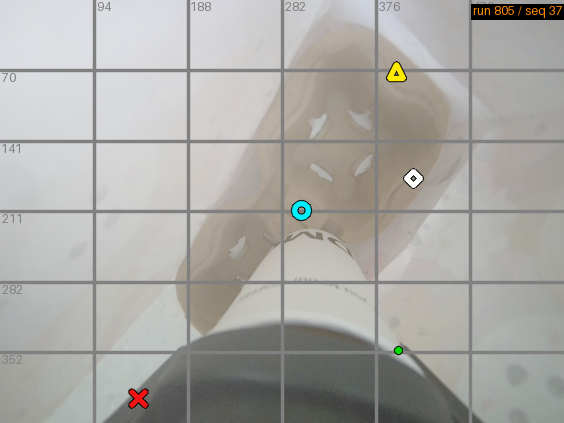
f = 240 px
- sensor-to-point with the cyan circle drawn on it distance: 161 mm
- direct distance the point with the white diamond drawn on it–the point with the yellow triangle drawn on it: 56 mm
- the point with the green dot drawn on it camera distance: 59 mm
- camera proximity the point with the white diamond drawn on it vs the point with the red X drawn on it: the point with the red X drawn on it
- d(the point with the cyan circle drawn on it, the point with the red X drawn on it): 119 mm
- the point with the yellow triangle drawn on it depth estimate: 124 mm
